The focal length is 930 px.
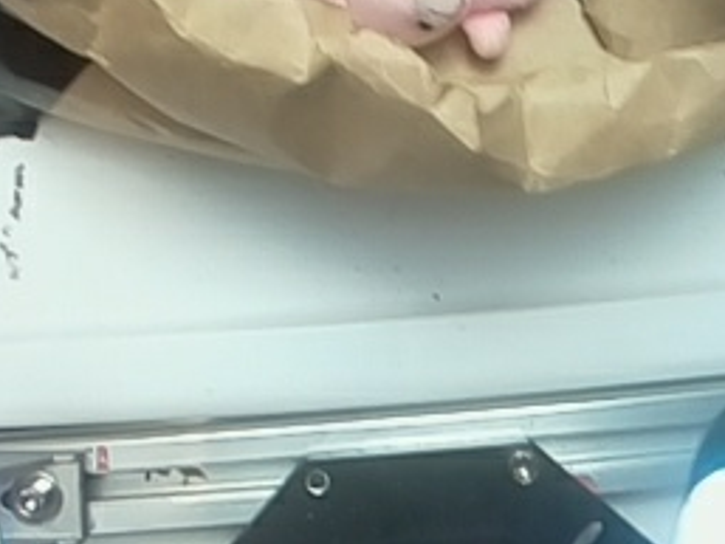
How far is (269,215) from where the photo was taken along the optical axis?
0.939 ft

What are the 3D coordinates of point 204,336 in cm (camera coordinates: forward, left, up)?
(28.6, 4.8, -2.0)

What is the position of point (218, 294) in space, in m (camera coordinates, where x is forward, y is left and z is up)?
(0.287, 0.044, -0.007)

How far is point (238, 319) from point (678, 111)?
14.7 centimetres

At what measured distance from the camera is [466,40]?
277mm

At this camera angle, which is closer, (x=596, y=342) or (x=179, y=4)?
(x=179, y=4)

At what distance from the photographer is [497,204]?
0.285 meters

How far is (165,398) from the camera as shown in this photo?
28.7 centimetres

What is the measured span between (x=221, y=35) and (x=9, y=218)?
13.5cm

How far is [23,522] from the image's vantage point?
0.287 meters

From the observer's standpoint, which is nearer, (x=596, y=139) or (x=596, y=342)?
(x=596, y=139)

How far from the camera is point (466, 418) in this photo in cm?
28.8

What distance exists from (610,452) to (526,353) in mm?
38

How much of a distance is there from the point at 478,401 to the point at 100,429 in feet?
0.380

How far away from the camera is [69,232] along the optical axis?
11.27 inches

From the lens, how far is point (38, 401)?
0.942 ft

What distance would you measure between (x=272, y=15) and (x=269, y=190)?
0.347 feet

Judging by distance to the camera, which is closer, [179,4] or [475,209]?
[179,4]

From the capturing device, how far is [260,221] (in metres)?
0.286

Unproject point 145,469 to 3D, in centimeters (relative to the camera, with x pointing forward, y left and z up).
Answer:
(28.9, 6.6, -6.1)
